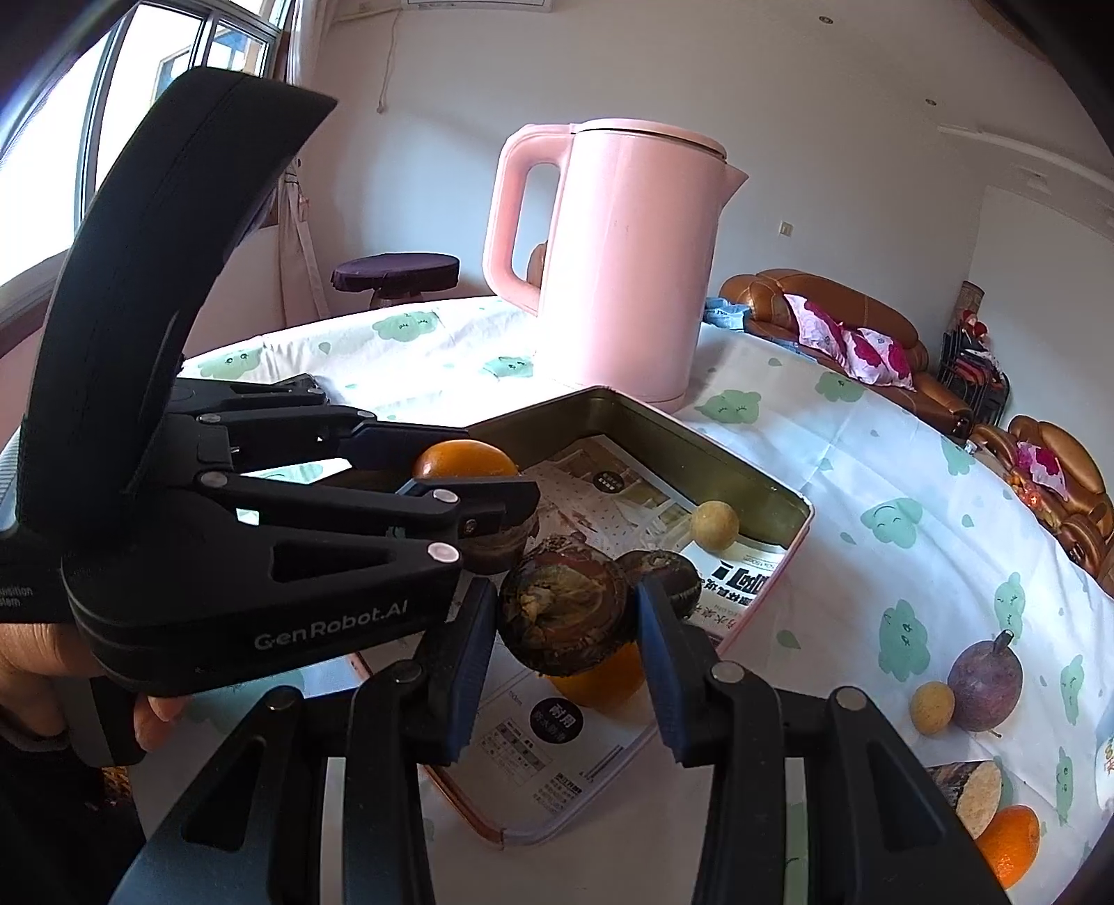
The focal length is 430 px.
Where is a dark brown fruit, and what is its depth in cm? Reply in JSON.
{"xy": [562, 601], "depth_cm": 10.7}
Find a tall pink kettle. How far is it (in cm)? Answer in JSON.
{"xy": [644, 193], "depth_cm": 23.9}
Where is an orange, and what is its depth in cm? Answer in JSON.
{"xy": [605, 686], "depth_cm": 13.1}
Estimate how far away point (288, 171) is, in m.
1.366
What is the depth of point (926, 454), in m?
0.271
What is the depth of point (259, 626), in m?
0.054
